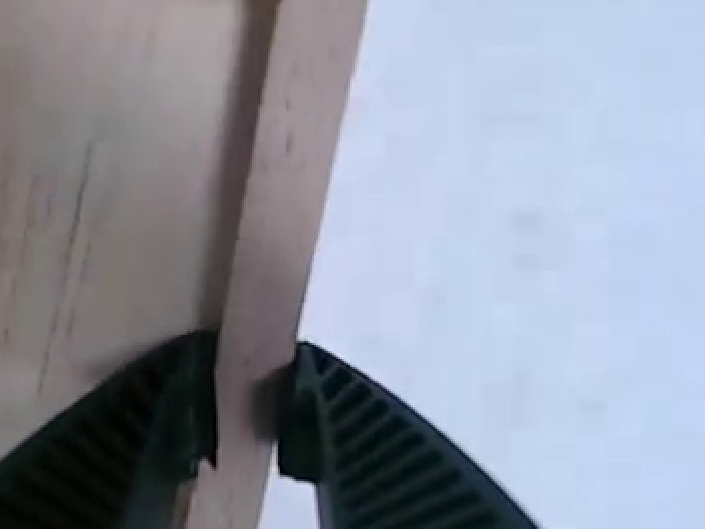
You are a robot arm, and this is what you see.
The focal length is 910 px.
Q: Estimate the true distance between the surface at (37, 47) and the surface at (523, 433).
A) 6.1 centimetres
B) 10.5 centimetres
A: B
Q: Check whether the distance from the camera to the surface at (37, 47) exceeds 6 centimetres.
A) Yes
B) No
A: A
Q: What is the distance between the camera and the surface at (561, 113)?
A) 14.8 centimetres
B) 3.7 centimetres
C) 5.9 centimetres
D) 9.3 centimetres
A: A
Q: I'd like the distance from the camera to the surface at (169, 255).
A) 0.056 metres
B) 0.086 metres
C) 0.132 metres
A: C
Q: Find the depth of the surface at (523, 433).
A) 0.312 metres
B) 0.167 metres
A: B
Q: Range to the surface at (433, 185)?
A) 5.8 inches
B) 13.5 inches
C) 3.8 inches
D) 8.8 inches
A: A
